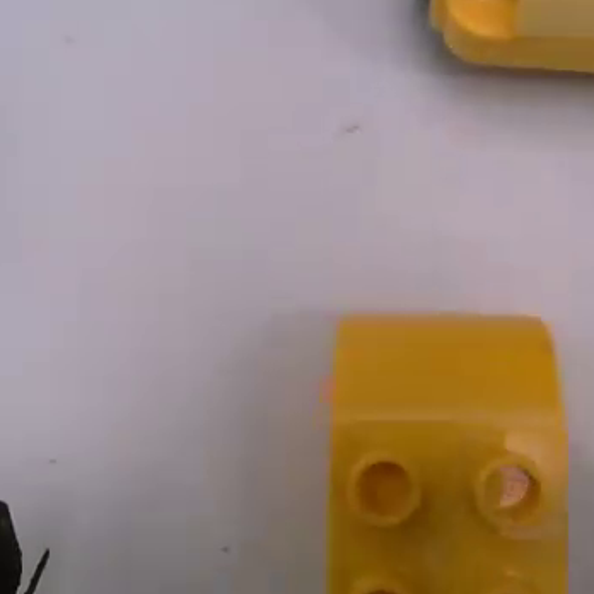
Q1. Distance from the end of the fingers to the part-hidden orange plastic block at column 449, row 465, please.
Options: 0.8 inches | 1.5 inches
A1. 0.8 inches

